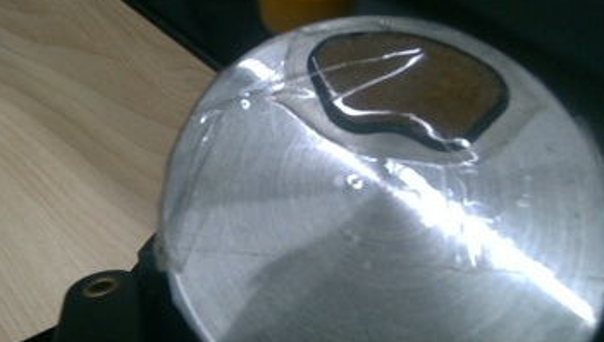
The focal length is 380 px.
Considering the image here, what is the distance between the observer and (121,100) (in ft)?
0.748

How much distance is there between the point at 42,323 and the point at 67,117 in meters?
0.116

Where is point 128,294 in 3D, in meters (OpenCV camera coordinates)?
(-0.033, 0.023, 0.070)

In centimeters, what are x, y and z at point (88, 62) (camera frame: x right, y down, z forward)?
(-13.5, -6.9, 23.9)

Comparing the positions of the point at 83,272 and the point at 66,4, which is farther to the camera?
the point at 66,4

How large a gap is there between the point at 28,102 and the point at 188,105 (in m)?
0.099

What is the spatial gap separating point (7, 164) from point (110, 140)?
59 mm

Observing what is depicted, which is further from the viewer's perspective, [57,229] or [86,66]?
[86,66]

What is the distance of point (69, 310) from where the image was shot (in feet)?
0.215

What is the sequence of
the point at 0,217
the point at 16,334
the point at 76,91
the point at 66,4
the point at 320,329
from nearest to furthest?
the point at 320,329 → the point at 16,334 → the point at 0,217 → the point at 76,91 → the point at 66,4

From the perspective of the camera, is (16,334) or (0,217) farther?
(0,217)

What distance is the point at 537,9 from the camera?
245mm

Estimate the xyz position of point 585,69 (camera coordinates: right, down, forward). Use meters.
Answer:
(0.172, -0.061, 0.224)

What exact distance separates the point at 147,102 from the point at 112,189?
57 millimetres

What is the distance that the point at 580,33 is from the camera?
236mm

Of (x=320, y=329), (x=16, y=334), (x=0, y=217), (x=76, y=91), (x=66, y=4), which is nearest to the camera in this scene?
(x=320, y=329)

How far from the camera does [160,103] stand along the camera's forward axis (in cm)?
22.6

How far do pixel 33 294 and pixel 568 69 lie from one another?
1.063 feet

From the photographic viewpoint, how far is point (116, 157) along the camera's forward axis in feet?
0.702

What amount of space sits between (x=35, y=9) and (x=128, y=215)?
16.8cm

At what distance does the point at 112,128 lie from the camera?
0.221 m

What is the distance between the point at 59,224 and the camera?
200mm

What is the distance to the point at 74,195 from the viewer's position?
8.11 inches
